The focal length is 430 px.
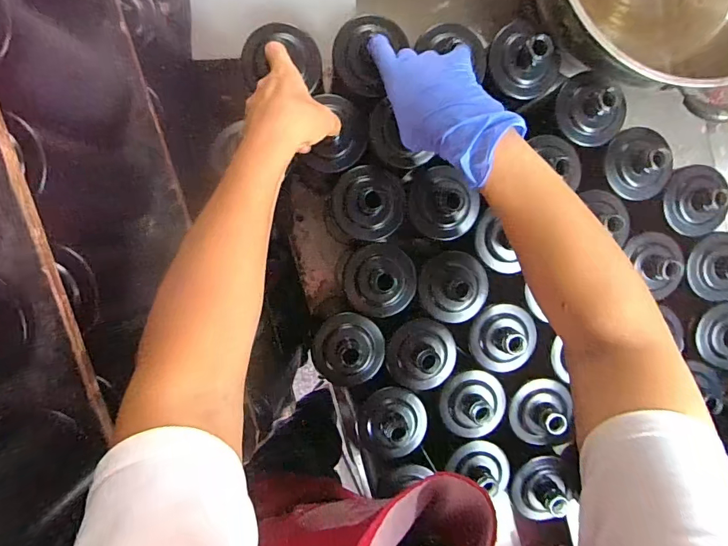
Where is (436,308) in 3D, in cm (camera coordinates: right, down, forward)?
(8.0, 3.9, 46.6)

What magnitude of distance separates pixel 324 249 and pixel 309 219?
4.8 cm

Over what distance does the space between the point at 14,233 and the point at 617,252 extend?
1.308 feet

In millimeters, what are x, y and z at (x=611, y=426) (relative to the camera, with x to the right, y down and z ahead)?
(152, 94, 263)

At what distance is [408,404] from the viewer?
47.5 centimetres

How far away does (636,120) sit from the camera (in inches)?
28.14

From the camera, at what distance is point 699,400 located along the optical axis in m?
0.27

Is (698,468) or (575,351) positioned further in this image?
(575,351)

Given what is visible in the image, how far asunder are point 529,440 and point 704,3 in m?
0.59

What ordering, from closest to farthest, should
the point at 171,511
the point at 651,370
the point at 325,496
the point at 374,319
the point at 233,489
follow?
the point at 171,511
the point at 233,489
the point at 651,370
the point at 374,319
the point at 325,496

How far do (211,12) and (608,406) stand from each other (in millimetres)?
613

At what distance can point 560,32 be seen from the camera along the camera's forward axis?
1.551ft

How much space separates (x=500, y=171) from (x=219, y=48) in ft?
1.47

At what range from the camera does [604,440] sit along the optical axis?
10.45 inches

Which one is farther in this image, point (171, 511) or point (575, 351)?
point (575, 351)

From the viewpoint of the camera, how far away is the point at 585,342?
0.983 feet

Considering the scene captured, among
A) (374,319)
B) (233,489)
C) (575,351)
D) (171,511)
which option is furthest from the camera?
(374,319)

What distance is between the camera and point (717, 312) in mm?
486

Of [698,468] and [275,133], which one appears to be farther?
[275,133]

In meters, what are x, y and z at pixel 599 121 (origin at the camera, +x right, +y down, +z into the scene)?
(0.256, -0.165, 0.464)

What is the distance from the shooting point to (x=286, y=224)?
1.937 feet

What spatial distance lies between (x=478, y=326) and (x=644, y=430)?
0.23 meters

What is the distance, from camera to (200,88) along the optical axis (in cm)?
58.4
